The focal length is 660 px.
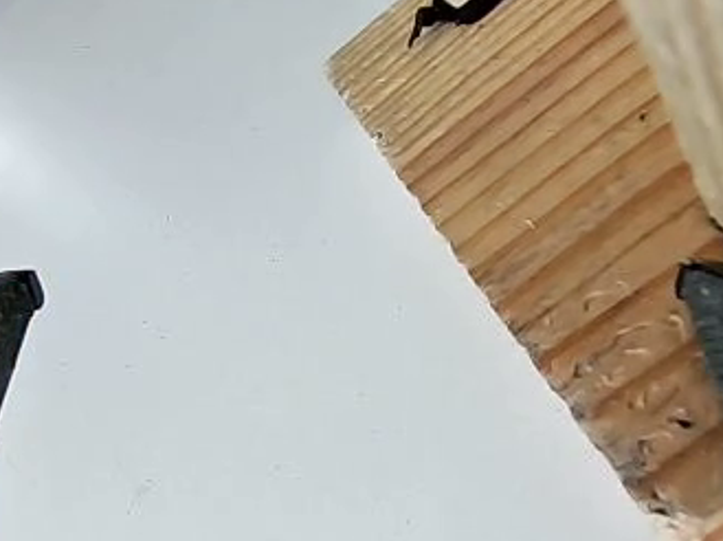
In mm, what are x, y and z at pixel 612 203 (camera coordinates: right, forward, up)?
(42, 114, 11)

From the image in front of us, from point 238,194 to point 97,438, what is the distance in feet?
0.254

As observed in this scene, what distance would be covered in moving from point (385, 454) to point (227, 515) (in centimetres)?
3.8

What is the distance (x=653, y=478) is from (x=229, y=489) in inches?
3.45

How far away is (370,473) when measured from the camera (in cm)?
13.1

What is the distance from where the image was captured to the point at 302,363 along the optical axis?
153 mm

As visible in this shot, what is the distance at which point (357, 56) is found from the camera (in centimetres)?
16.9

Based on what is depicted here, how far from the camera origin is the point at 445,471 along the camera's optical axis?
0.405 feet

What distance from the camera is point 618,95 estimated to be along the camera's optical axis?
4.88 inches

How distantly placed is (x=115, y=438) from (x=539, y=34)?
0.461 feet

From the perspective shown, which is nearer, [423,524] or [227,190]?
[423,524]

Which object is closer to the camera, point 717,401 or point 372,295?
point 717,401

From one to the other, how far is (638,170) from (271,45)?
15.5 cm

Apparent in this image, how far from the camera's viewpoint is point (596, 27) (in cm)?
13.4

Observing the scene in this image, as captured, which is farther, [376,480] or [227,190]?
[227,190]

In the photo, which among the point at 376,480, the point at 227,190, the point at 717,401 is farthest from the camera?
the point at 227,190

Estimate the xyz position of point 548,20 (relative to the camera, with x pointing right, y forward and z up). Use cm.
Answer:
(4.0, 14.2, 5.4)

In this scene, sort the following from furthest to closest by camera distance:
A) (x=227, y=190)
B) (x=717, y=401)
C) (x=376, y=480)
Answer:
1. (x=227, y=190)
2. (x=376, y=480)
3. (x=717, y=401)

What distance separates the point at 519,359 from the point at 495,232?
0.082 feet

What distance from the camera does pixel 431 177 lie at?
0.440ft

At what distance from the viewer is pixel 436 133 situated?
0.460 feet

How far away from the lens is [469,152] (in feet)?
0.437

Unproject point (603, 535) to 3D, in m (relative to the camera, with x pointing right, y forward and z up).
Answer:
(0.037, 0.105, -0.040)
